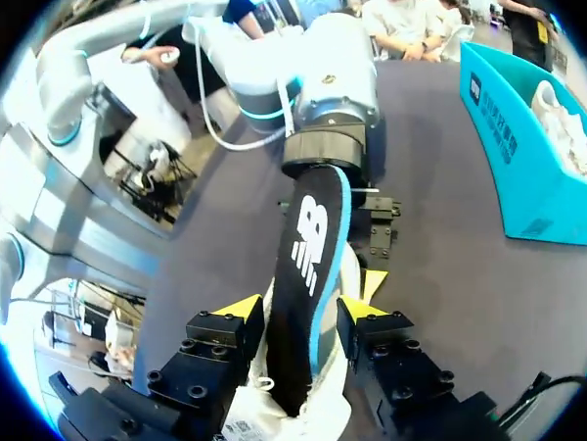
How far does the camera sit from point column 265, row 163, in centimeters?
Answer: ~40.6 centimeters
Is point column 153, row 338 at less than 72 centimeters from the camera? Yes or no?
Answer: yes
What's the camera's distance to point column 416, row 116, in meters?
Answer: ~0.312 meters
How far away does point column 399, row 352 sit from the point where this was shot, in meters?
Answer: ~0.062 meters
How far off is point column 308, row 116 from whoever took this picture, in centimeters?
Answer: ~21.3 centimeters
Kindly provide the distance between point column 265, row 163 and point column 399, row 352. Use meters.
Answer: ~0.396 meters
